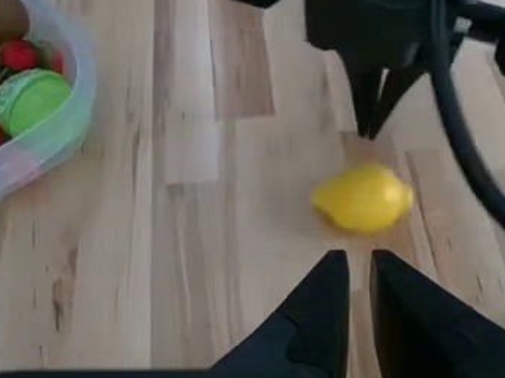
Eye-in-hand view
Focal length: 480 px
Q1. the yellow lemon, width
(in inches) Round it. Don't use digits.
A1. two inches

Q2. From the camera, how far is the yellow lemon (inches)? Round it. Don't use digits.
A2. twelve inches

